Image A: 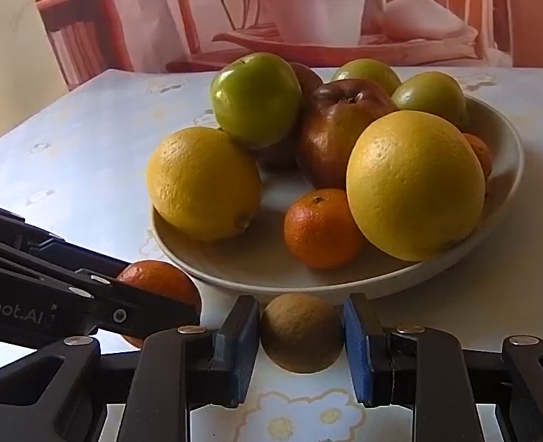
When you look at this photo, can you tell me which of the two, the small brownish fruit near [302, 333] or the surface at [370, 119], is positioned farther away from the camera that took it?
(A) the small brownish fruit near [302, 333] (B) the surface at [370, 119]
B
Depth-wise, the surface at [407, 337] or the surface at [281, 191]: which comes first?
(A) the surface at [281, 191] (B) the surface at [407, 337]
B
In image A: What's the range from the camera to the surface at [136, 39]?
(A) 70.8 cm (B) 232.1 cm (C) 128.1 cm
A
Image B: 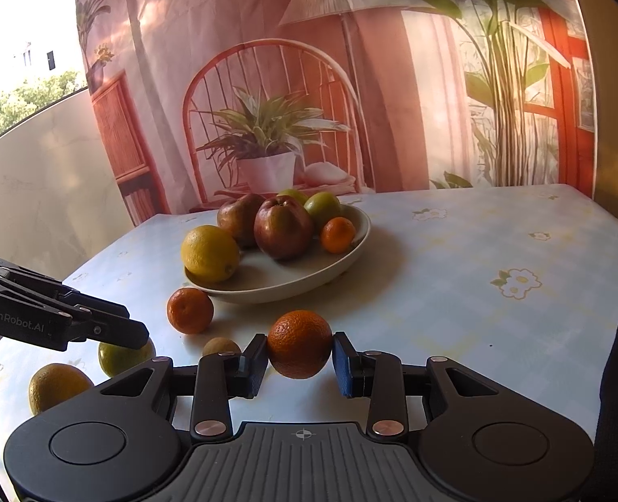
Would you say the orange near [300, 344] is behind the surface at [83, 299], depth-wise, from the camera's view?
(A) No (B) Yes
A
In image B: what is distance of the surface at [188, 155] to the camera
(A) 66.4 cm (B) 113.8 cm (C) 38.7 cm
A
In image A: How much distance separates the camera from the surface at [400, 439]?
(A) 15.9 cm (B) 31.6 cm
A
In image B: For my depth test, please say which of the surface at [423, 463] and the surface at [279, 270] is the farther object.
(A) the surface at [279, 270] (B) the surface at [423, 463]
A
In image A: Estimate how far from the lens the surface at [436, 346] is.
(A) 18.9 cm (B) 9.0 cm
B
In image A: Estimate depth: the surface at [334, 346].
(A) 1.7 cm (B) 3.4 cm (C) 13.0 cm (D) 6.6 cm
C
